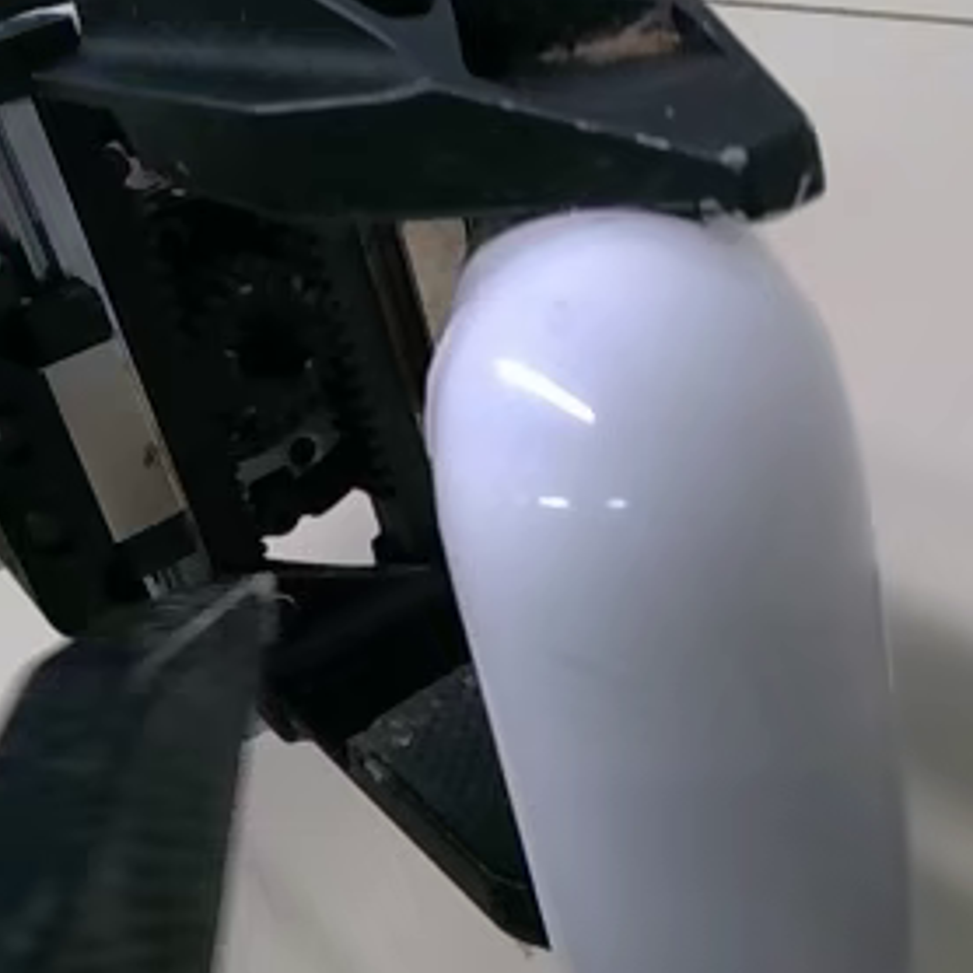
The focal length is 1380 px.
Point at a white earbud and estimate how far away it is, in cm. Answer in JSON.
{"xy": [642, 432], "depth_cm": 7.1}
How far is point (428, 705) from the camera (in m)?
0.136
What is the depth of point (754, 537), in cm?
7.1
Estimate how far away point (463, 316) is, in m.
0.080
